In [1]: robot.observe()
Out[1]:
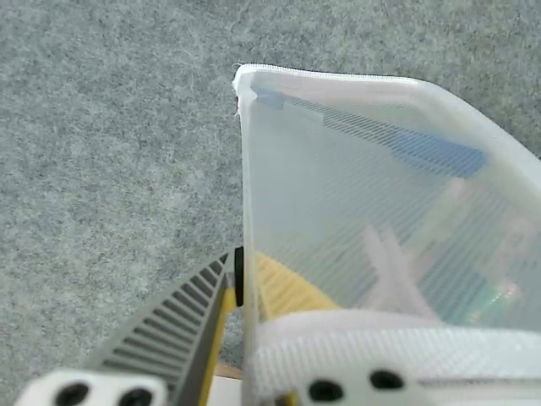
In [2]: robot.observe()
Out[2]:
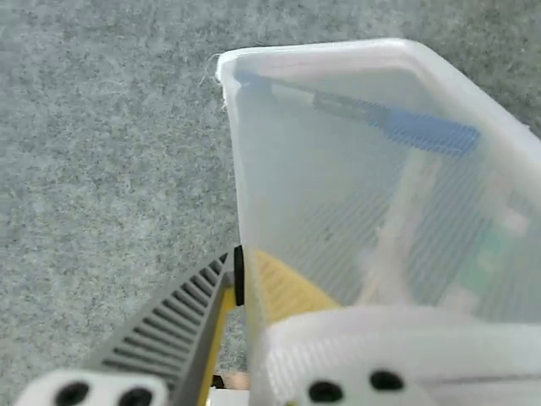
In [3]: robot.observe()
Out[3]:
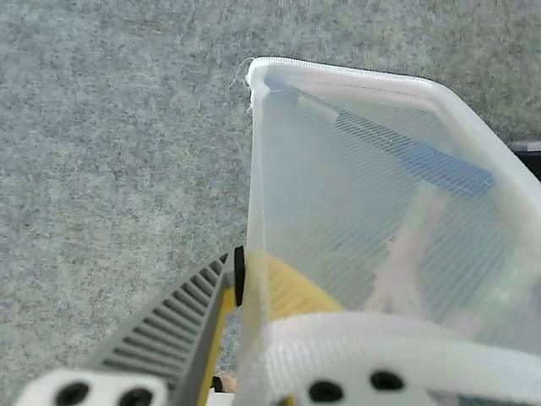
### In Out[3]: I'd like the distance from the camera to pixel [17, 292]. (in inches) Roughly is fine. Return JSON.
{"answer_in": 7}

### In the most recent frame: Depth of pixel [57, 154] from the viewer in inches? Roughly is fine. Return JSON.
{"answer_in": 8}

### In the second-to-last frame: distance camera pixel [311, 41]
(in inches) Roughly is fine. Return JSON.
{"answer_in": 8}

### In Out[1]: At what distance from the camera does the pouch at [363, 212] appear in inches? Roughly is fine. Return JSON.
{"answer_in": 7}

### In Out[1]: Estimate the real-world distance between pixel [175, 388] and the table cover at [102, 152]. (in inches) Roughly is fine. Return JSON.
{"answer_in": 6}

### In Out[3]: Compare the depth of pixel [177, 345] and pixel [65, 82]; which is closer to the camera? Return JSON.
{"answer": "pixel [177, 345]"}

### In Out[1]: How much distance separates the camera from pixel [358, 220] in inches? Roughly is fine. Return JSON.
{"answer_in": 7}

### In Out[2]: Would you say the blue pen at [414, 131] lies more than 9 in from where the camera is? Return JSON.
{"answer": false}

